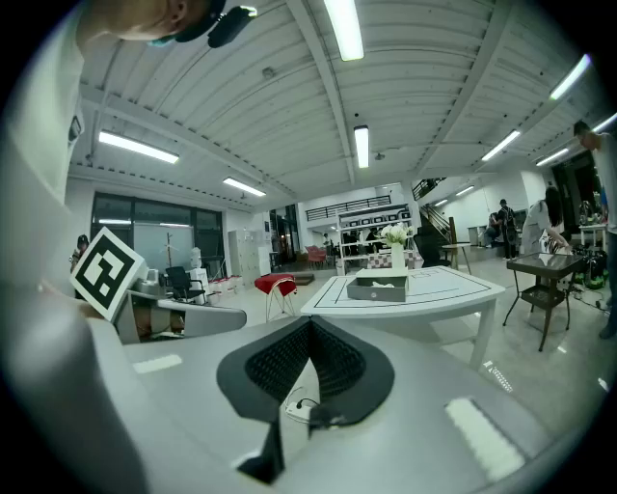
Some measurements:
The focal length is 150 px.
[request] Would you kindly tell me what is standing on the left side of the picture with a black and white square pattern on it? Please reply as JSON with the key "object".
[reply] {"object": "fiducial marker"}
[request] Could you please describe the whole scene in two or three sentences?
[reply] This is a wide fisheye view of a large, brightly lit indoor space with a white ribbed ceiling and long strip lights. A white table holding a grey box and a vase of white flowers stands in the middle, with a red seat next to it and shelves behind. Several people are on the right, and part of a person is visible close up on the left.
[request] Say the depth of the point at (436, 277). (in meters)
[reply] 0.62m
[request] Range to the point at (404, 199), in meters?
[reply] 3.34m
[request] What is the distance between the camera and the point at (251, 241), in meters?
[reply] 4.63m
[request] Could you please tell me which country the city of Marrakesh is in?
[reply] Morocco
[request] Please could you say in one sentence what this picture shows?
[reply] It shows a gripper's fisheye view of a spacious room with a white table, various furniture and a few people.
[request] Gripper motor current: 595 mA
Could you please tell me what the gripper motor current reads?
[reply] 595 mA
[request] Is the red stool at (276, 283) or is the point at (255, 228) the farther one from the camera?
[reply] The point at (255, 228)
